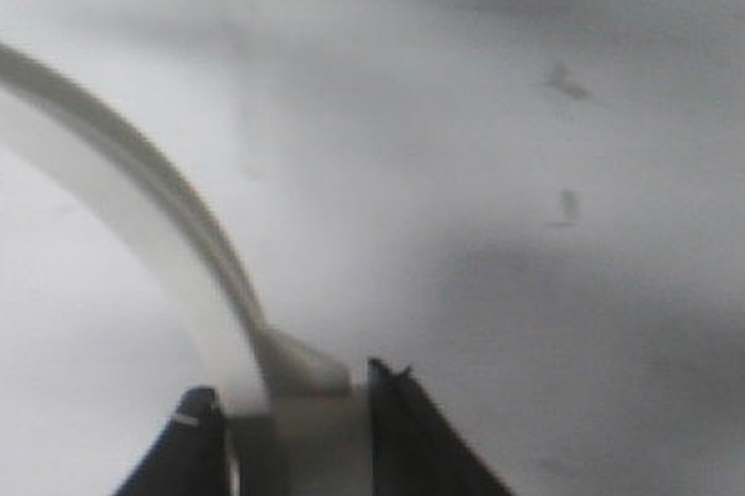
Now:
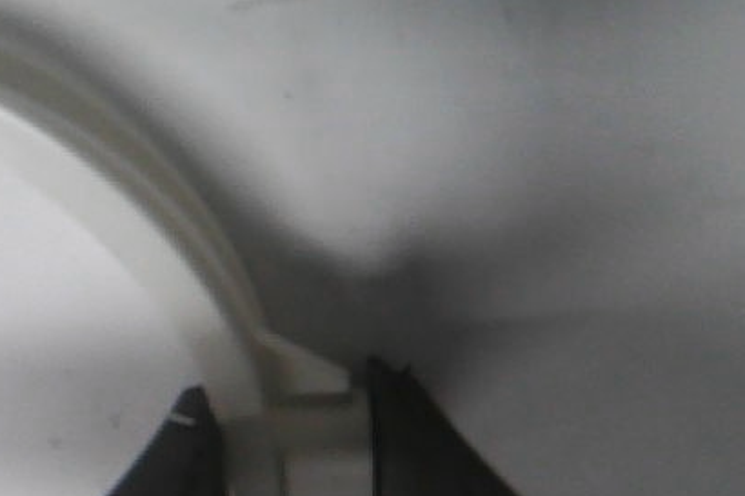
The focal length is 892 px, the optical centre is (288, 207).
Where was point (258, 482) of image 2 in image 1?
moved
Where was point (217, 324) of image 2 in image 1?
moved
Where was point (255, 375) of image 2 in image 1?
moved
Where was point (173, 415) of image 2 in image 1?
on the gripper
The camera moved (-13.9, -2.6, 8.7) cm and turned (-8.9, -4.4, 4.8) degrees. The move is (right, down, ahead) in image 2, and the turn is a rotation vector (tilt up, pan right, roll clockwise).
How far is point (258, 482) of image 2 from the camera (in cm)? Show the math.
In image 1: it moved, so can't triangulate
Estimated depth ≈ 11.6 cm
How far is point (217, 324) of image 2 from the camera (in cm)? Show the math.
In image 1: it moved, so can't triangulate
Estimated depth ≈ 11.5 cm
